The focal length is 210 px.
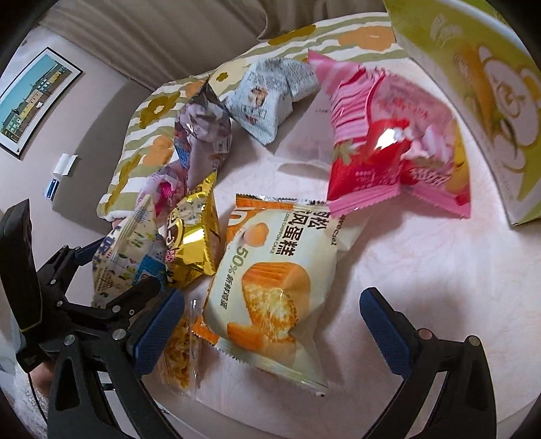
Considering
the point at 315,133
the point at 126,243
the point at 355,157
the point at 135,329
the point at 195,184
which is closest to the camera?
the point at 135,329

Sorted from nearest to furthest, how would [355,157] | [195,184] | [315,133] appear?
[355,157] < [315,133] < [195,184]

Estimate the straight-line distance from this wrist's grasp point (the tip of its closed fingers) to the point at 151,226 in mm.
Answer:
111

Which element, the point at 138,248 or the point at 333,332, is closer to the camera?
the point at 333,332

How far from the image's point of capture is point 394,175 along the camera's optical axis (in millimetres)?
84

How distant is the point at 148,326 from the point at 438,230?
15.3 cm

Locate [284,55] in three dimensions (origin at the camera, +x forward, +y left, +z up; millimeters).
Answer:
(654, -57, 739)

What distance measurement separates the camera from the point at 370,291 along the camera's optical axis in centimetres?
8.9

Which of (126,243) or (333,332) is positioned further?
(126,243)

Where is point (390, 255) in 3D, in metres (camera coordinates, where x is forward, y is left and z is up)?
(0.103, -0.068, -0.015)

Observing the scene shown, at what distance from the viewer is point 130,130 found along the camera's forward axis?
0.94 meters

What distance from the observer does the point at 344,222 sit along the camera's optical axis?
0.357ft

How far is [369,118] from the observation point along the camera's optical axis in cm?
7.9

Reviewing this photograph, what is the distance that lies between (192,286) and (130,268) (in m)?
0.06

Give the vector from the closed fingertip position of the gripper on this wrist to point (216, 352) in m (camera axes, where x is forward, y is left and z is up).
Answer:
(0.007, 0.044, -0.060)

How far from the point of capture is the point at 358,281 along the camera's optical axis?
108 mm

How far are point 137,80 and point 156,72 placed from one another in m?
0.18

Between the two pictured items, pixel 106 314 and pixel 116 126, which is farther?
pixel 116 126

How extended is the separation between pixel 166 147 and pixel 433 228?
935 millimetres

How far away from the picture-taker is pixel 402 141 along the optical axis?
0.234ft

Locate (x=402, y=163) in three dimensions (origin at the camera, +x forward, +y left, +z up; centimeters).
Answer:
(7.9, -6.1, 3.0)

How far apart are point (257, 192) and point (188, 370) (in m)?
0.17

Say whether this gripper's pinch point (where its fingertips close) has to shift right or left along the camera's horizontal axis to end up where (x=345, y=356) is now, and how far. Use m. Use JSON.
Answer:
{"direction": "right", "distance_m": 0.041}

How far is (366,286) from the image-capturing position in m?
0.10

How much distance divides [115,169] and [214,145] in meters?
1.18

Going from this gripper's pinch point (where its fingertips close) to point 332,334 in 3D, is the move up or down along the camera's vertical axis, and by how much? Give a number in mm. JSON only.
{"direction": "down", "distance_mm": 24}

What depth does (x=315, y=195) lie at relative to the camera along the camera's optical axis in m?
0.15
